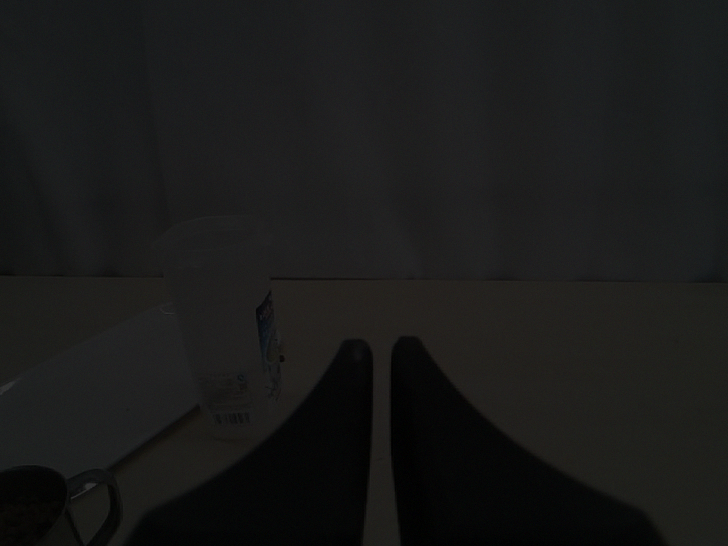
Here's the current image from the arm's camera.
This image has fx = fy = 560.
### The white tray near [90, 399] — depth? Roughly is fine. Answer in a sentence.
Looking through the camera, the white tray near [90, 399] is about 518 mm away.

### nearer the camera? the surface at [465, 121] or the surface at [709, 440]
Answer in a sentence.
Of the surface at [465, 121] and the surface at [709, 440], the shallower in depth is the surface at [709, 440].

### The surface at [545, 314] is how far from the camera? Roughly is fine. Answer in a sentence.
The camera sees the surface at [545, 314] at a depth of 604 mm.

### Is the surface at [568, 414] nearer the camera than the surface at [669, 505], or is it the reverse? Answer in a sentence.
Looking at the surface at [568, 414] and the surface at [669, 505], the camera sits closer to the surface at [669, 505].

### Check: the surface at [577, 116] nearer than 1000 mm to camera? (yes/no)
Yes.

